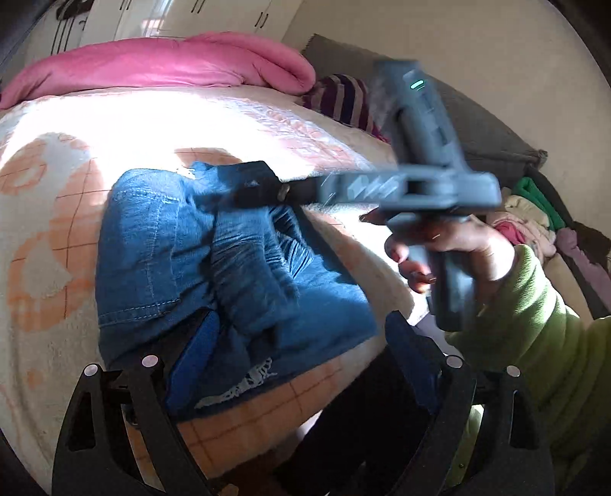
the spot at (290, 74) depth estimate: 1.045 m
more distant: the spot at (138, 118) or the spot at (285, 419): the spot at (138, 118)
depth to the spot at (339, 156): 0.483 m
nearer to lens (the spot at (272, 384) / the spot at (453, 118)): the spot at (272, 384)
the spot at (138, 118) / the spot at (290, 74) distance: 1.094 m
